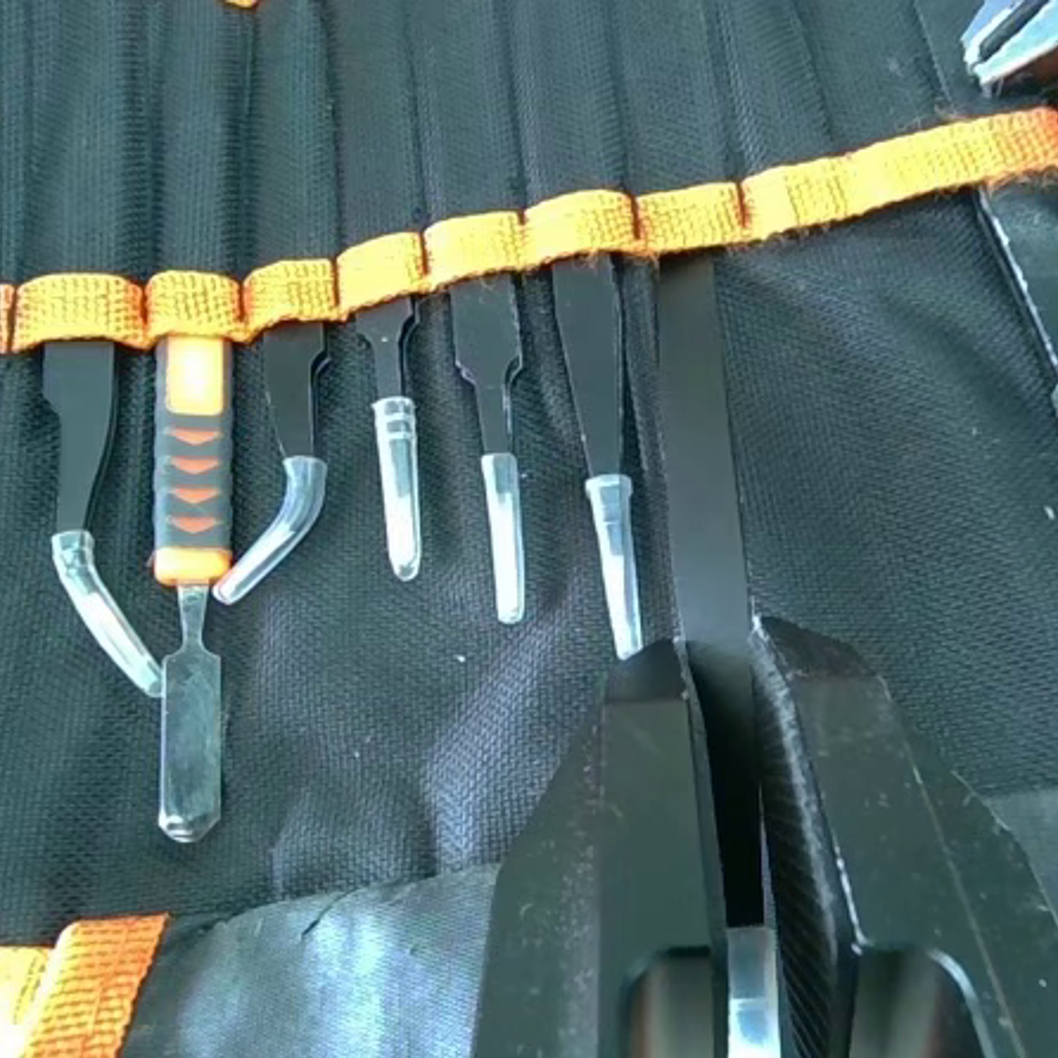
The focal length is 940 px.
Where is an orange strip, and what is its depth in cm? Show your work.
Position in the image: (100, 959)
Edge pixels: (39, 1013), (123, 1040)
Size in pixels = √((123 - 39)² + (1040 - 1013)²) = 88 px
Physical size ≈ 1.0 cm
Distance = focal length · physical size / size in pixels = 940 · 1.0 / 88 = 10.7 cm
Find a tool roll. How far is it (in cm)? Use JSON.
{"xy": [190, 167], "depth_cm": 14.3}
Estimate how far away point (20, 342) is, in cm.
13.2
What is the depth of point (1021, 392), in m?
0.123
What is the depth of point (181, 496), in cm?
12.7
